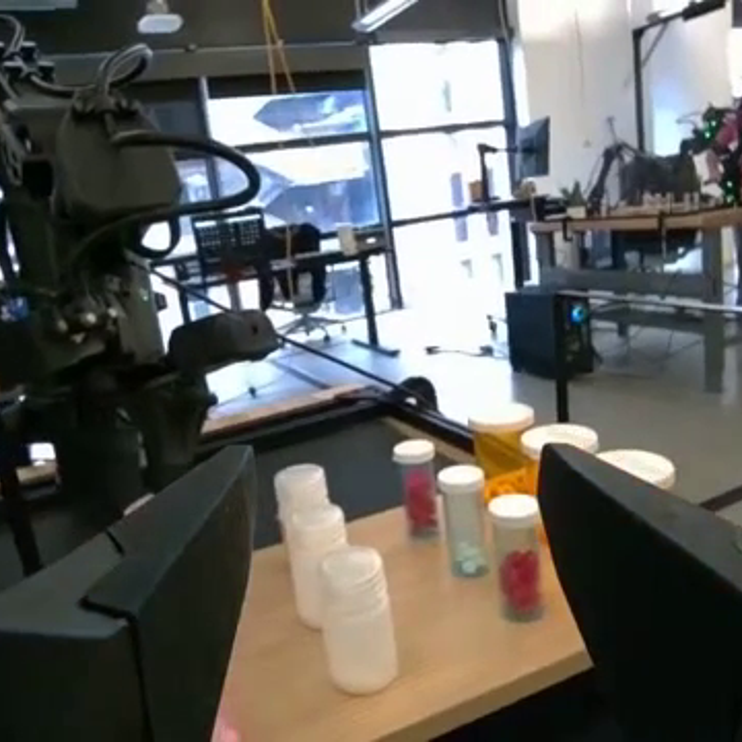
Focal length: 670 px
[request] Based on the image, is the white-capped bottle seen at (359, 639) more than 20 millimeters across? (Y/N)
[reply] Y
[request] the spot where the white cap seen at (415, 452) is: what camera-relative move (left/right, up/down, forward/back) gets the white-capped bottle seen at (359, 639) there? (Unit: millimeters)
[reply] right: 40 millimeters; up: 77 millimeters; forward: 126 millimeters
